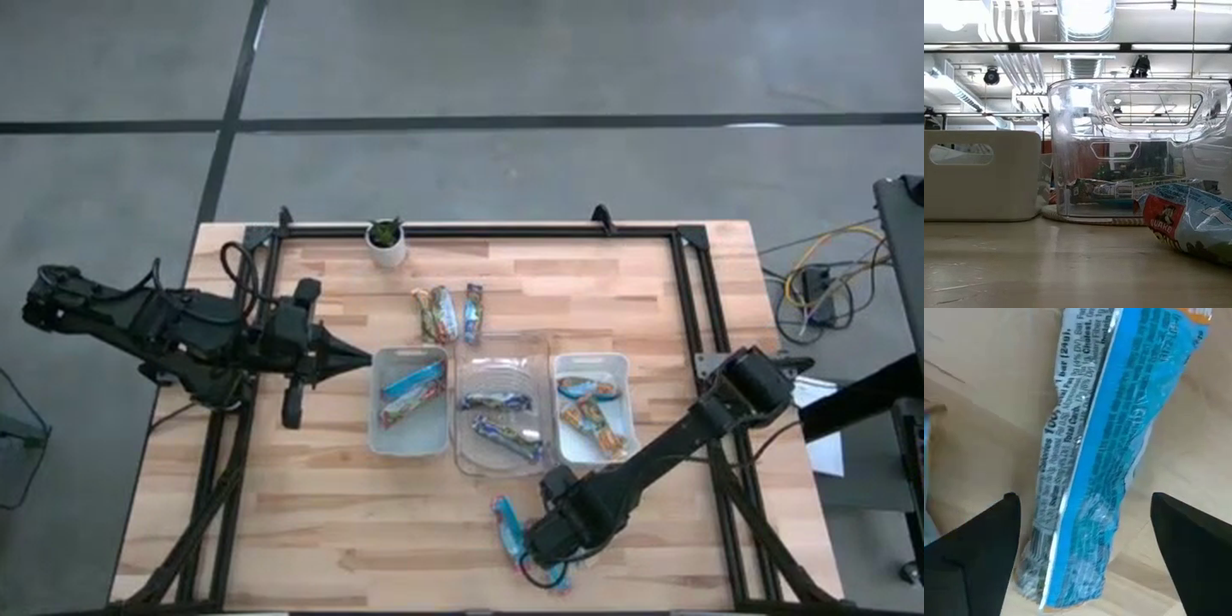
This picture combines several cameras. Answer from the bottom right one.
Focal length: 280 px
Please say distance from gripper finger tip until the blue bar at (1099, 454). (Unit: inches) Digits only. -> 1.4
